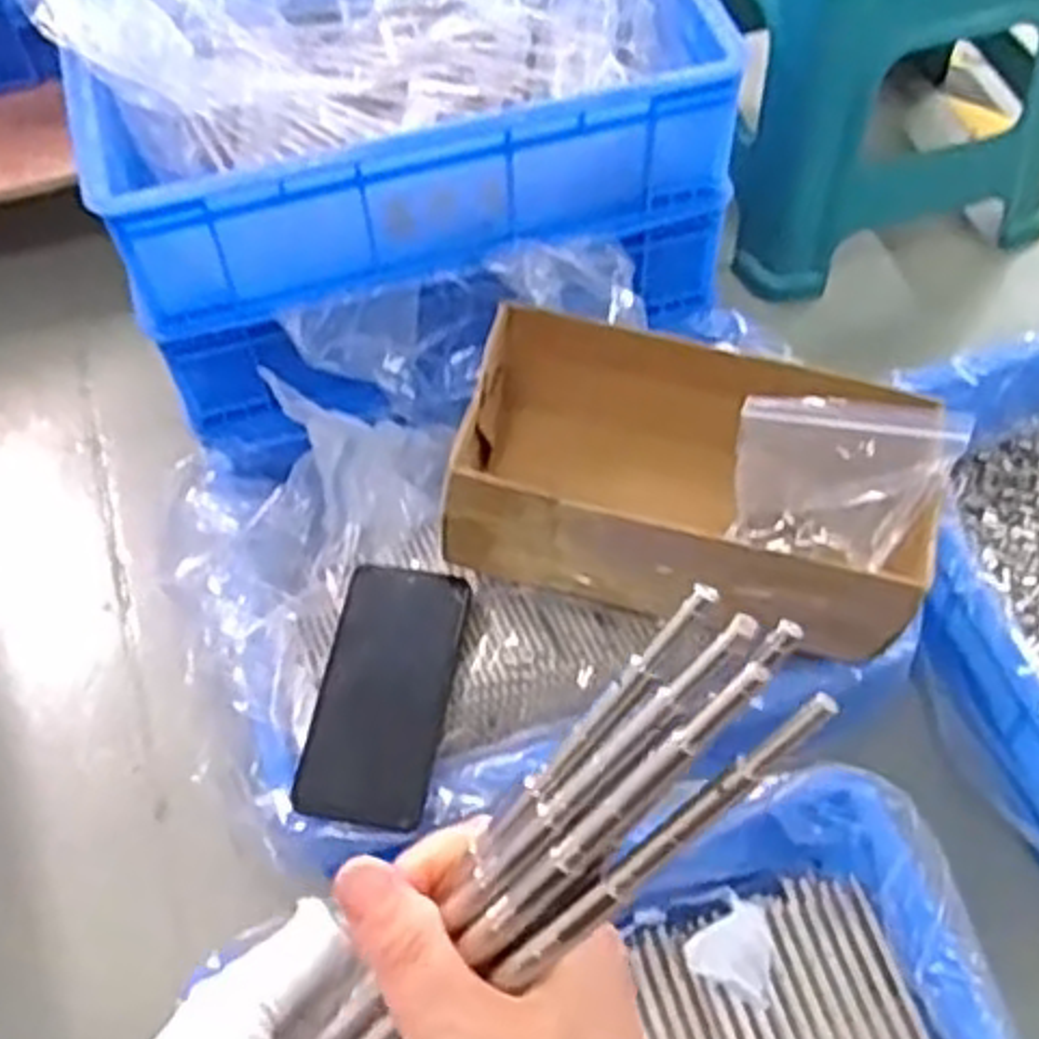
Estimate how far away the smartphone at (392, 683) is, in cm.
75.0
